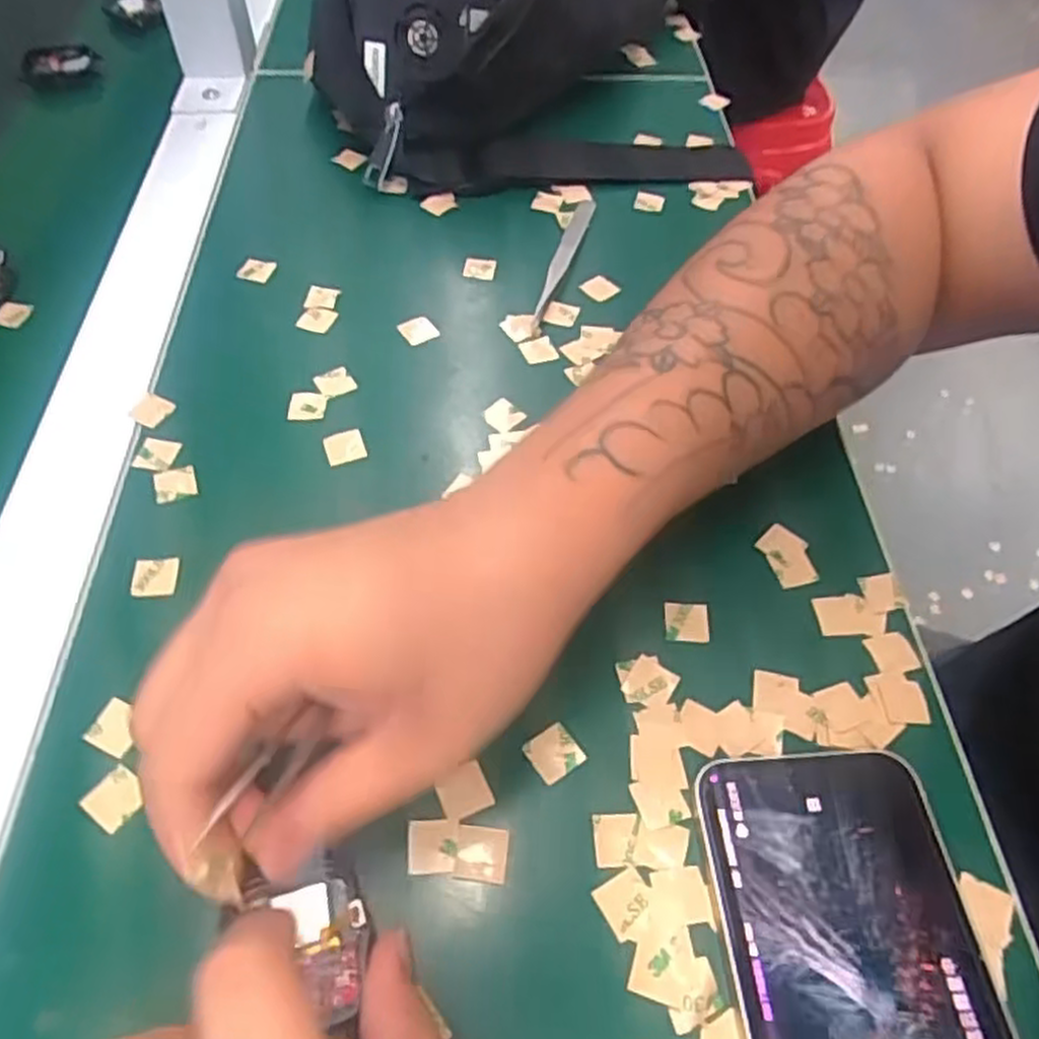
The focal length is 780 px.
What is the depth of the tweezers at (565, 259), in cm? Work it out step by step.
Edges: (592, 200), (528, 334)
True span across the view ≈ 7.6 cm
Span in the image = sqrt((592 - 528)^2 + (334 - 200)^2) = 148 px
Depth = focal length * true span / span in the image = 780 * 7.6 / 148 = 40.1 cm
